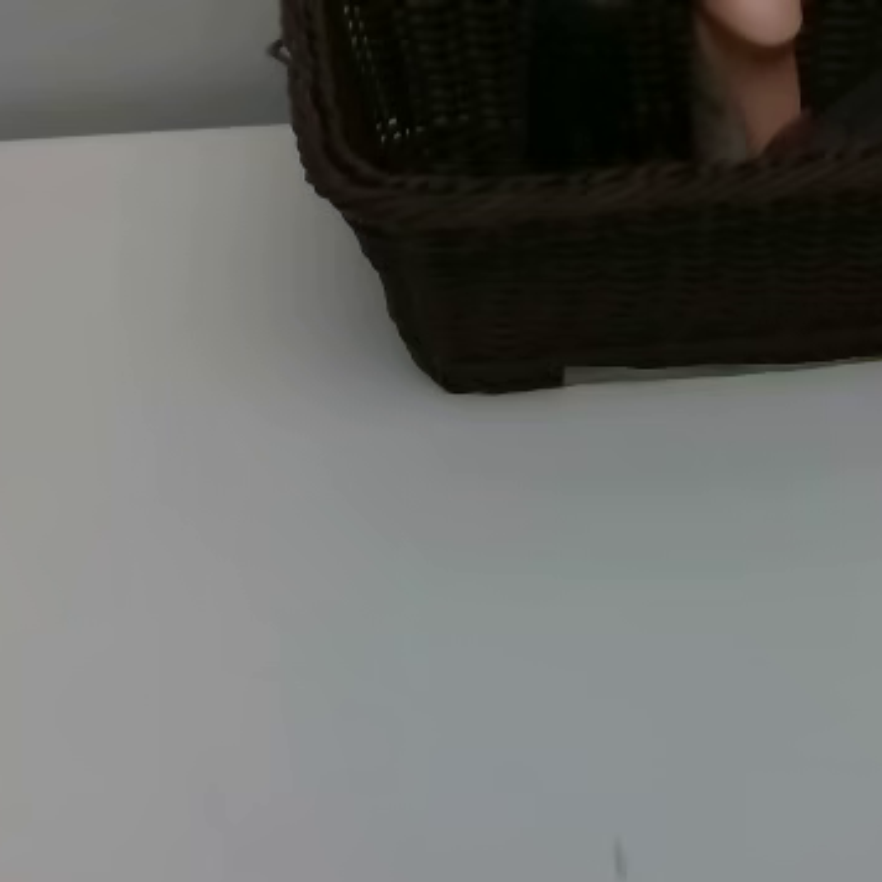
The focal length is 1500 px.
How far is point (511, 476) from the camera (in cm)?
52.2
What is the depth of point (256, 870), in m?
0.421
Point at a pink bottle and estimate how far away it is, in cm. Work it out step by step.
Location: (749, 92)
Endpoints: (697, 80), (799, 80)
Span in pixels = 799 - 697 = 102 px
True span ≈ 3.8 cm
Depth = focal length · true span / span in pixels = 1500 · 3.8 / 102 = 55.9 cm
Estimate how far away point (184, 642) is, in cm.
47.1
